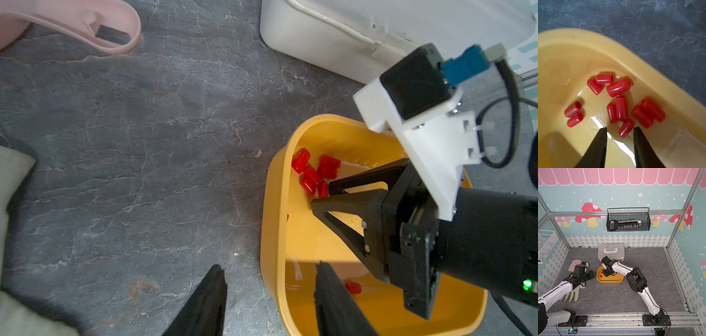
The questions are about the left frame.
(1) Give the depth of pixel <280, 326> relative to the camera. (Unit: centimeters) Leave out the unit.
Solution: 19.6
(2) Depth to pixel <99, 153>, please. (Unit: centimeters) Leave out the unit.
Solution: 15.9
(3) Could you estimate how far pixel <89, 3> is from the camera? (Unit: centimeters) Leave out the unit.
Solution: 14.1
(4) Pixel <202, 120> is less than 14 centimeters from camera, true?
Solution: No
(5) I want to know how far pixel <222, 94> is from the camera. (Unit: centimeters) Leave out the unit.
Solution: 20.6
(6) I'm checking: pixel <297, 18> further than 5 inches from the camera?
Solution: Yes
